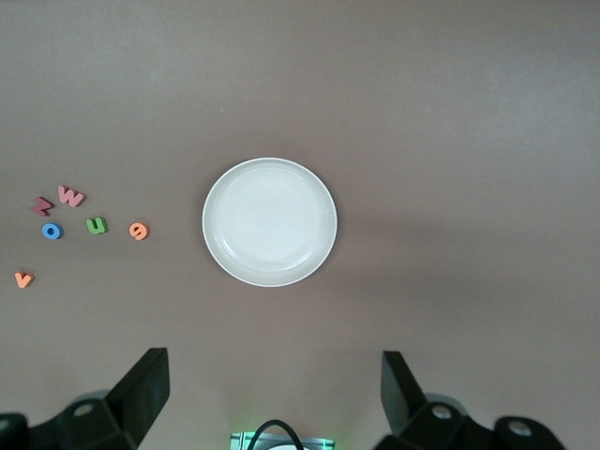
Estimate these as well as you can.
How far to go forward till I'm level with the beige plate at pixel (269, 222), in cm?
39.9
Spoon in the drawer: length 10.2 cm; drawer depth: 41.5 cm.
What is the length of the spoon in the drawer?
The spoon in the drawer is 10.2 cm long.
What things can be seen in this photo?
There is a round white plate, several small colourful letters, two black gripper fingers, and part of a greenish object with a black loop at the bottom edge, all over a plain greyish surface.
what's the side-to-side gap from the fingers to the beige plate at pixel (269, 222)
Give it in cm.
3.6 to the left
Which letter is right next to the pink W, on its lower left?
the dark red or pink Z-like letter
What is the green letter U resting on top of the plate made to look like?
The green letter U isn't on the plate; it lies on the plain surface to the left of it.
